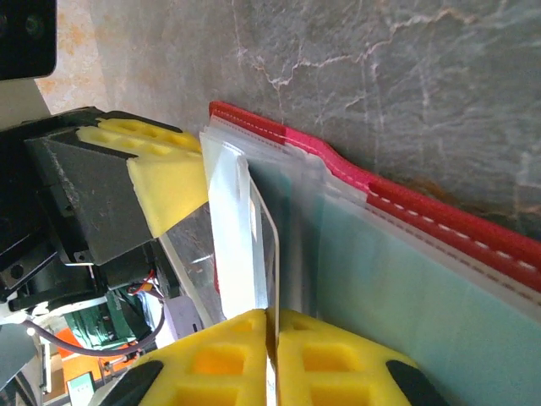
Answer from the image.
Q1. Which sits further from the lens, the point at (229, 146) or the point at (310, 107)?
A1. Probably the point at (229, 146).

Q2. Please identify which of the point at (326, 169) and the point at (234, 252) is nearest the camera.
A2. the point at (326, 169)

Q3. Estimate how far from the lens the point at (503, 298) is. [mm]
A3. 49 millimetres from the camera.

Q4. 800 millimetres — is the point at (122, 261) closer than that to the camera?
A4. yes

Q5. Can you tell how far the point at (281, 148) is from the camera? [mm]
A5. Around 101 millimetres.

